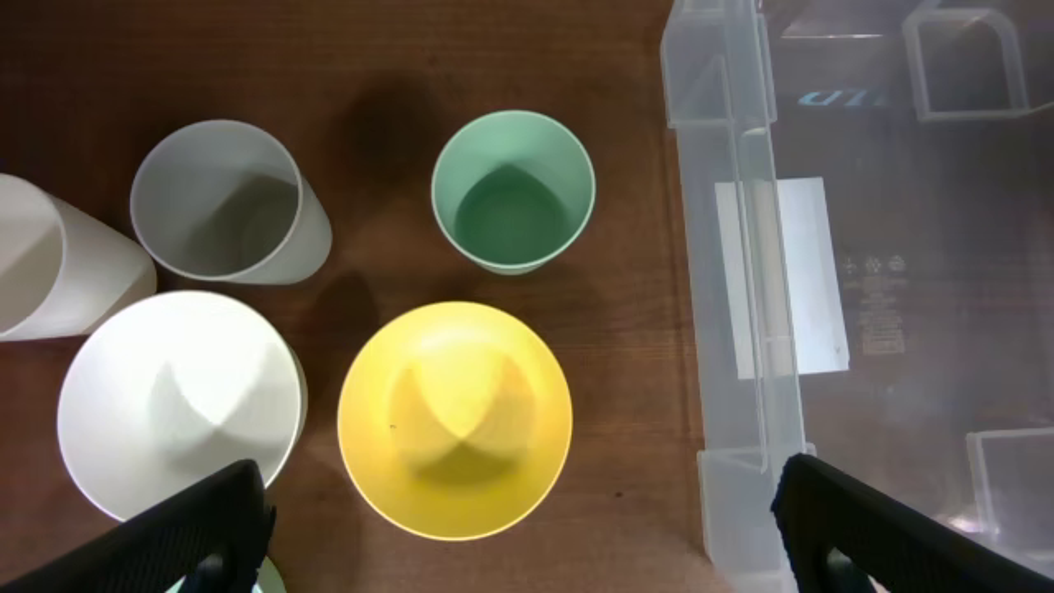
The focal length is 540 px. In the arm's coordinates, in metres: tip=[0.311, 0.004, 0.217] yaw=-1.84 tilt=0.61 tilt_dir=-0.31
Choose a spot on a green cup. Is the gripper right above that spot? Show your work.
Green cup: pixel (514, 183)
Spot straight below the gripper: (512, 412)
Offset right in the image: about -0.002 m
Offset up in the image: about 0.138 m
Image right, in the arm's axes = (cos(yaw), sin(yaw)) = (cos(-1.84), sin(-1.84)) = (-0.266, -0.964)
Image up, in the arm's axes = (-sin(yaw), cos(yaw)) = (0.964, -0.266)
Move = offset right * image right + offset up * image up = -0.002 * (-0.266, -0.964) + 0.138 * (0.964, -0.266) = (0.134, -0.035) m
Goal = tip + move = (0.311, 0.004) + (0.134, -0.035) = (0.445, -0.031) m
Length of the move = sqrt(0.134^2 + (-0.035)^2) = 0.138 m
Lined up (within 0.02 m)? 0.138 >= 0.02, so no
